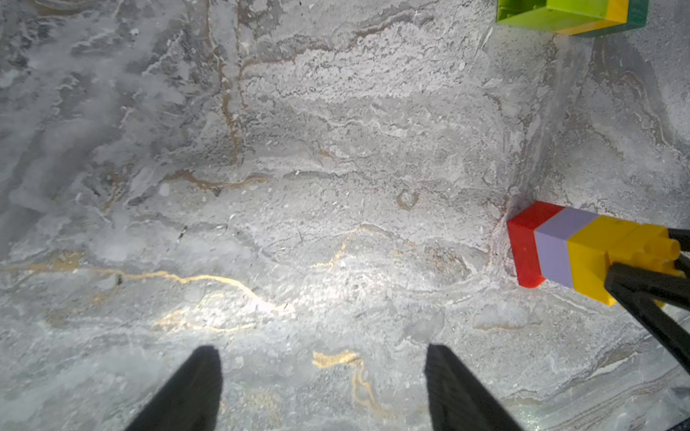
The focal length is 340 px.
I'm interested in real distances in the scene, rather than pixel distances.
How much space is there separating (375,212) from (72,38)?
150mm

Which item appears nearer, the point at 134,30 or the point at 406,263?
the point at 134,30

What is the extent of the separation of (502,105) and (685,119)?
0.21 meters

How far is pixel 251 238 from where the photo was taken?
16.0 cm

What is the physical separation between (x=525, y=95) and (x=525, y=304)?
0.447ft

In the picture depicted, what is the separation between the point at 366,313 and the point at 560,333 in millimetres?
176

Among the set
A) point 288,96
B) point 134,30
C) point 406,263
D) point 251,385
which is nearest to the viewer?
point 134,30

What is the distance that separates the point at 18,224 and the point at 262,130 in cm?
9.7

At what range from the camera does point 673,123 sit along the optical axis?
291 mm

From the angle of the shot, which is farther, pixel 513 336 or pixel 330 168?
pixel 513 336

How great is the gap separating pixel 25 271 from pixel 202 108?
0.290 ft

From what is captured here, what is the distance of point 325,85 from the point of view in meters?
0.16

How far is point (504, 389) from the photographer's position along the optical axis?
0.872ft

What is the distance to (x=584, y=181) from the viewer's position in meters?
0.26

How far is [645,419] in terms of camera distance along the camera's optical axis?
0.36 meters

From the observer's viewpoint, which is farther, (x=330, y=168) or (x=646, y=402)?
(x=646, y=402)

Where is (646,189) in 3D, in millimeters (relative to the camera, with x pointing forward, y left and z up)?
(291, -245, 22)

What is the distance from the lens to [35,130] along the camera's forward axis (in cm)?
11.6

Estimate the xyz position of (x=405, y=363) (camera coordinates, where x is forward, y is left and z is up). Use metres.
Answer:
(0.219, -0.036, -0.082)

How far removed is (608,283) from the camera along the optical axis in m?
0.19

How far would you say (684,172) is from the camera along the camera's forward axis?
31.1cm

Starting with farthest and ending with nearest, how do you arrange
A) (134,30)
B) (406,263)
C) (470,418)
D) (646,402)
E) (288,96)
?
(646,402), (406,263), (288,96), (134,30), (470,418)

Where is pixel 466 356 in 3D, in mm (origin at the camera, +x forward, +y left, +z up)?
(241, -79, -85)
